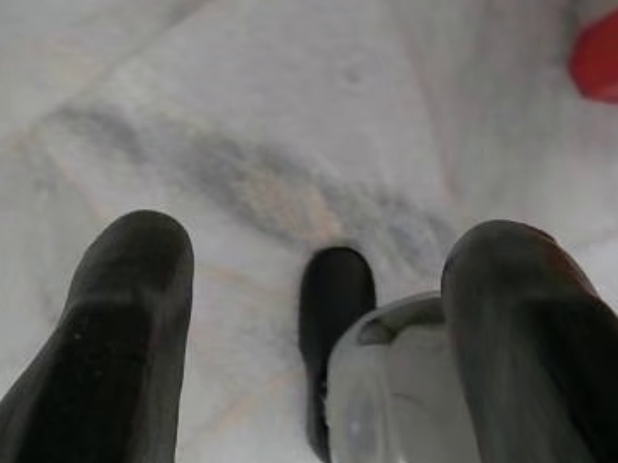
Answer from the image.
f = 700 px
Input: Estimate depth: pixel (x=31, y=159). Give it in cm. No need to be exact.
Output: About 63cm
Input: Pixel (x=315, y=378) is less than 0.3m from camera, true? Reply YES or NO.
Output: NO
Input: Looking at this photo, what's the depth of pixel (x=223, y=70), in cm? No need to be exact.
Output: About 64cm
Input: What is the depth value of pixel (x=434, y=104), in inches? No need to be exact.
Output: About 26in
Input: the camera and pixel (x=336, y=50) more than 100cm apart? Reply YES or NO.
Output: NO
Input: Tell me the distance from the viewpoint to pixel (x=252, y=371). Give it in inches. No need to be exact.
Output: About 25in
